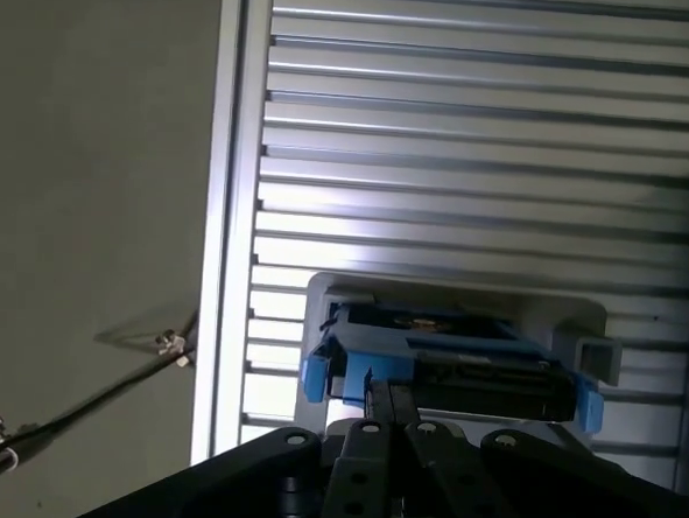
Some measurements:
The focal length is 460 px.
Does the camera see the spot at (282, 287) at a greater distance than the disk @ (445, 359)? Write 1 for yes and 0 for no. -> 1
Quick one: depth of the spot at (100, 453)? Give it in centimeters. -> Close to 117.9 cm.
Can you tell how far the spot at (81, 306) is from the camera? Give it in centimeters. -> I'd say 116.2 cm.
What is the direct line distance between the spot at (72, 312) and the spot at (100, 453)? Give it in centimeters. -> That's roughly 36.9 cm.
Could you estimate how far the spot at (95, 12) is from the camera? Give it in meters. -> 1.149 m.
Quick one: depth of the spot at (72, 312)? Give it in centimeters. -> The spot at (72, 312) sits about 116.4 cm away.
